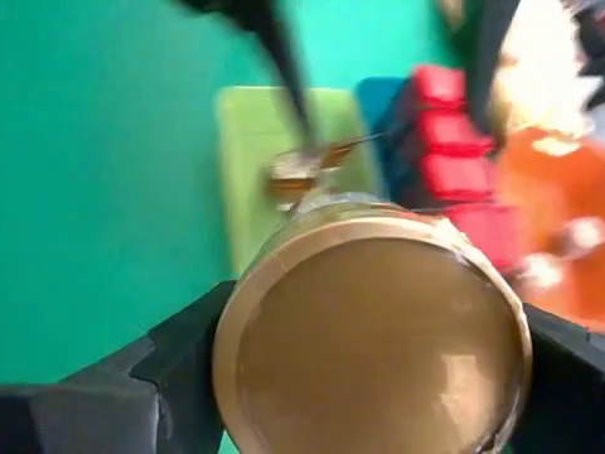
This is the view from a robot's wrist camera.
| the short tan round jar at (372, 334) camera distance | 7.9cm |
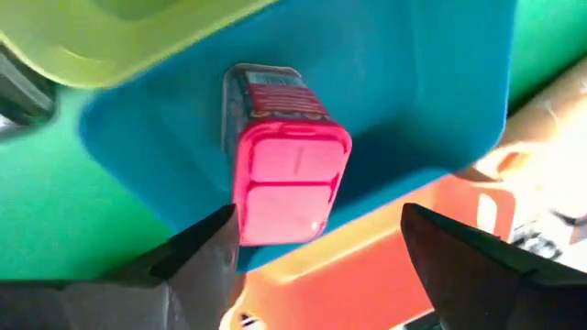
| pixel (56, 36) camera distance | 10.3cm |
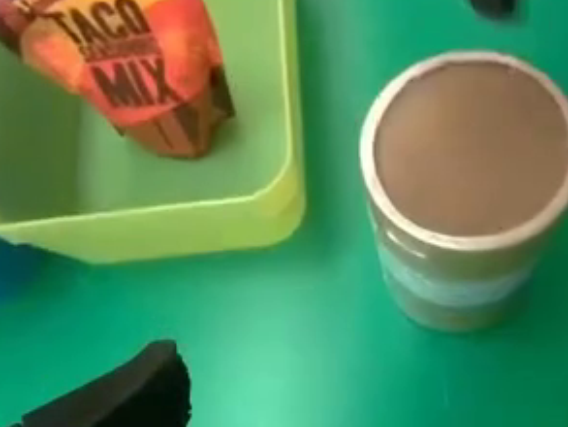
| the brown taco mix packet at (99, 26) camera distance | 24.5cm |
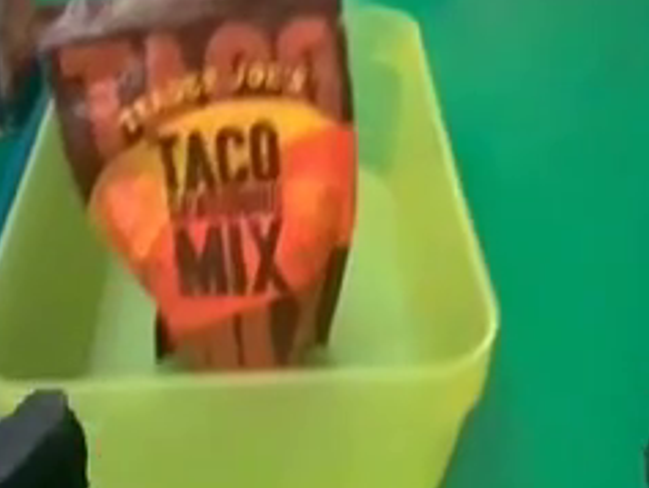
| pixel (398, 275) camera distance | 32.3cm |
